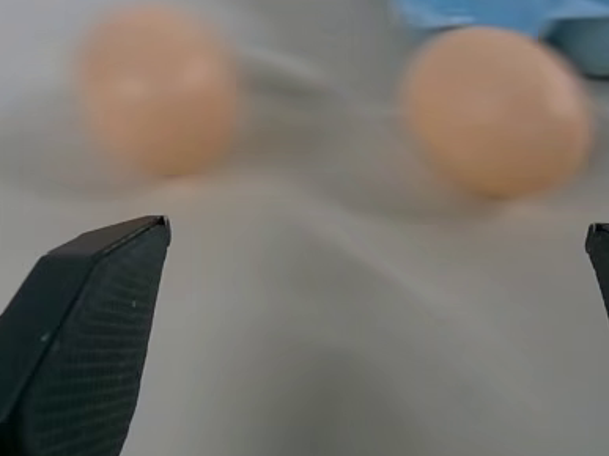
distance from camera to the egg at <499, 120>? ~14.1 centimeters.
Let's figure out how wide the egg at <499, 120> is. ~4.4 centimeters.
